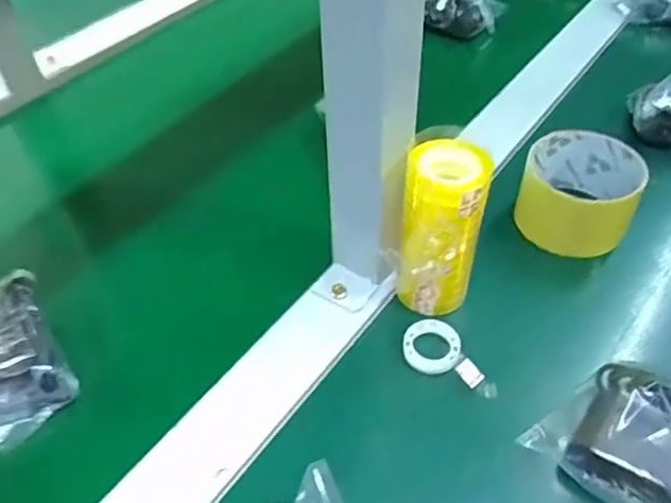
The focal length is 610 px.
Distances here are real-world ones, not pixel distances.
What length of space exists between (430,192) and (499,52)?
1.350 ft

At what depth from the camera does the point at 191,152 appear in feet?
1.945

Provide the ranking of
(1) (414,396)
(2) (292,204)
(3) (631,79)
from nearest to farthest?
1. (1) (414,396)
2. (2) (292,204)
3. (3) (631,79)

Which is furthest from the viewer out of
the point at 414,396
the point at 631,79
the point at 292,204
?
the point at 631,79

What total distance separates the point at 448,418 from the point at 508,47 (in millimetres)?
424

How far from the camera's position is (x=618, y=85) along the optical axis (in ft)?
2.125

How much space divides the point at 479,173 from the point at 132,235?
37.6 cm

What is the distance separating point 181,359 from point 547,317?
34.2 centimetres

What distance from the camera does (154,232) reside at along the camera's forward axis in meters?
0.595

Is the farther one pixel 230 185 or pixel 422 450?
pixel 230 185

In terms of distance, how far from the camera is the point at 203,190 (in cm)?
59.0

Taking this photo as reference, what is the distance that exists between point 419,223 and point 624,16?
0.502 m

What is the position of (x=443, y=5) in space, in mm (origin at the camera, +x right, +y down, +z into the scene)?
(121, -275, 684)

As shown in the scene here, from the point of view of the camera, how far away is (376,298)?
1.379 ft

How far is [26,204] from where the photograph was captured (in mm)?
666

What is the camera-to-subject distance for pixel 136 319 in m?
0.592

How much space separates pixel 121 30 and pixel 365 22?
0.476 metres

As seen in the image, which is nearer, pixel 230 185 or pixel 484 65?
pixel 230 185

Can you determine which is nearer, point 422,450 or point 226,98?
point 422,450

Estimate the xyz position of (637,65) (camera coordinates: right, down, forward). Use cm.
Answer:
(32.8, -20.2, 66.4)

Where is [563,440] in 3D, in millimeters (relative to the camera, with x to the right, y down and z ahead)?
(129, 107, 346)

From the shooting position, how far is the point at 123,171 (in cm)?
60.0

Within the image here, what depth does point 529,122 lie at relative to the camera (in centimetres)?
56.7
